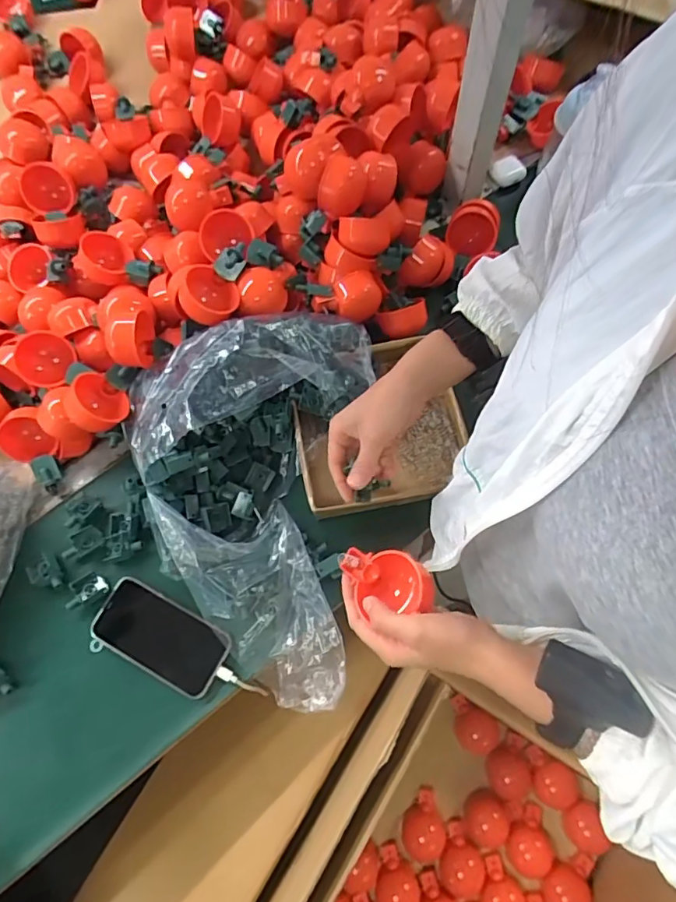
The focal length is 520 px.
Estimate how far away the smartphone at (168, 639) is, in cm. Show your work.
Edges: (104, 603), (217, 672)
Physical size across the line of sight ≈ 14.6 cm
Apparent size = √((217 - 104)² + (672 - 603)²) = 132 px
Distance = focal length × physical size / apparent size = 520 × 14.6 / 132 = 57.5 cm
